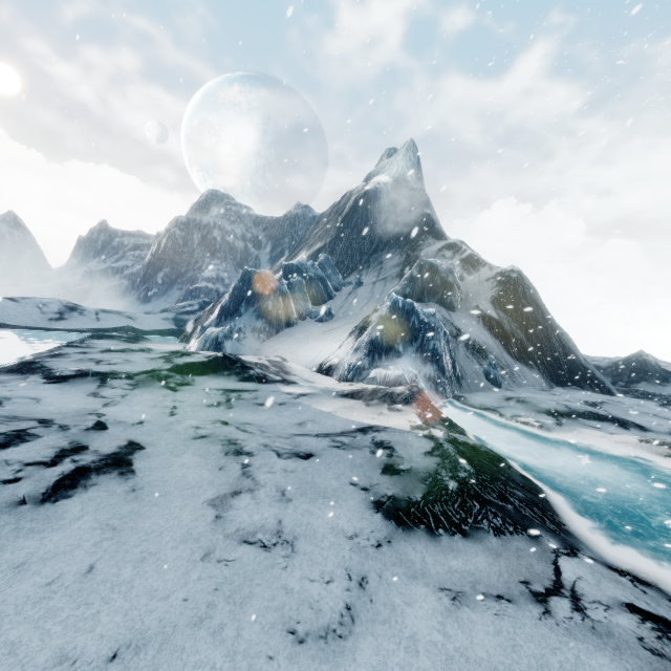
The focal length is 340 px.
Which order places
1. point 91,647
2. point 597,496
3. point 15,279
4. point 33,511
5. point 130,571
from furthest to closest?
point 15,279 → point 597,496 → point 33,511 → point 130,571 → point 91,647

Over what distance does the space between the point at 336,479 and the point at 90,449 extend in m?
5.34

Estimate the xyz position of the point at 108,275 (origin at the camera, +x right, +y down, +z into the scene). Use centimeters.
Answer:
(-4833, -1284, 7144)

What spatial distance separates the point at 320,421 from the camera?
11406 millimetres

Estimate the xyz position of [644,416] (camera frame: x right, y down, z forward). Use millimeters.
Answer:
(17903, 4711, 19453)

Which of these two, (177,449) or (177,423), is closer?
(177,449)

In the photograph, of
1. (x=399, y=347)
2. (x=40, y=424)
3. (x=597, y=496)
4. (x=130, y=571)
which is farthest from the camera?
(x=399, y=347)

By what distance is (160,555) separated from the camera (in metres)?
4.70

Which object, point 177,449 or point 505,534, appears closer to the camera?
point 505,534

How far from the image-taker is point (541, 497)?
26.4 ft

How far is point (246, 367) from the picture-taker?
646 inches

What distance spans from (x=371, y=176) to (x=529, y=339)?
39.4 meters

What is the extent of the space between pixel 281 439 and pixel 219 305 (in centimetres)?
2334

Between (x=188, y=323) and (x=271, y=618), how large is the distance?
4705 cm

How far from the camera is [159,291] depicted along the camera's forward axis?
63906 mm

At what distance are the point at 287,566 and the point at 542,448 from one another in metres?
12.0

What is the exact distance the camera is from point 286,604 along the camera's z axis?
13.5 feet

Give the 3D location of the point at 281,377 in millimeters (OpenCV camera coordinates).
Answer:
(-2660, 2092, 16531)

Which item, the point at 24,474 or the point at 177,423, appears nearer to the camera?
the point at 24,474

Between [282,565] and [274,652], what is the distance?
1.14 meters

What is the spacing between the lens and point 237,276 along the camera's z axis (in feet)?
224

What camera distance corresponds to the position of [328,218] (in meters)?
50.4

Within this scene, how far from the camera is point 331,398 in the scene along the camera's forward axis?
1420cm
